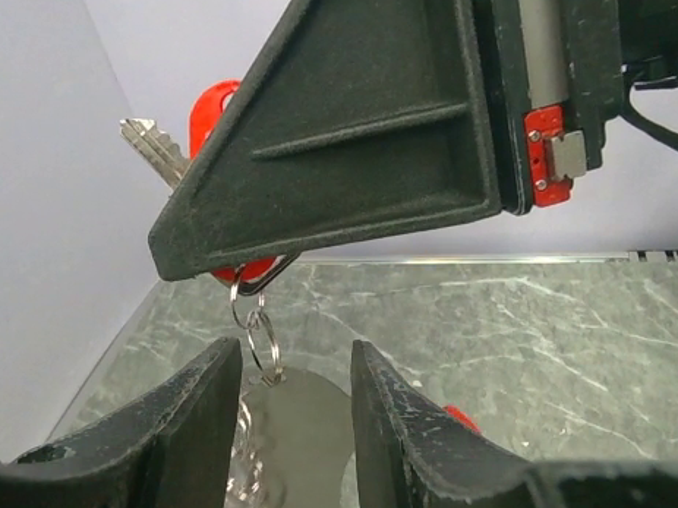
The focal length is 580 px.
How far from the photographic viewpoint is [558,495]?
3.3 cm

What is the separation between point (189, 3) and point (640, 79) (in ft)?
2.04

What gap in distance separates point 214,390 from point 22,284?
0.60m

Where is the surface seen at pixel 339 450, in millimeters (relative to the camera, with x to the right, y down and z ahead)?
(0, 189, 544)

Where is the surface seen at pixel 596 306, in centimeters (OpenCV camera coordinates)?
(27.9, 5.8, 62.7)

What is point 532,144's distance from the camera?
0.12 m

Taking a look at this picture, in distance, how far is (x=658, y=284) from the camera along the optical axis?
635mm

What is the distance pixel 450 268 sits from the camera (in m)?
0.72

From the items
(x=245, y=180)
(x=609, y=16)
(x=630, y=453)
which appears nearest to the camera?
(x=609, y=16)

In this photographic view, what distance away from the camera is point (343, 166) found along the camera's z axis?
0.13m

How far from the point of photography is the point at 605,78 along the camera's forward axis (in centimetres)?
11.4

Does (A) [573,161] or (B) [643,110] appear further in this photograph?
(B) [643,110]

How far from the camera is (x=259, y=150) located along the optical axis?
0.433ft

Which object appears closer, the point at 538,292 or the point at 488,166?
the point at 488,166

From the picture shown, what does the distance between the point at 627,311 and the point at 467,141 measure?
56.7cm

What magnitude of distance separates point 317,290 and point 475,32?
2.070 feet

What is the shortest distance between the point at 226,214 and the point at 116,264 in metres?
0.68

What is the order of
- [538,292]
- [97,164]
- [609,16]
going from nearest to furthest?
1. [609,16]
2. [538,292]
3. [97,164]

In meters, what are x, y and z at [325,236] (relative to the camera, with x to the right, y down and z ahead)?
(-0.003, -0.004, 0.134)

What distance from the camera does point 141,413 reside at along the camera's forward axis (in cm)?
9.1

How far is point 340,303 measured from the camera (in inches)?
27.97

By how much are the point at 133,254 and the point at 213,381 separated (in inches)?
28.70

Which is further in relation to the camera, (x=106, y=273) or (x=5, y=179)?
(x=106, y=273)
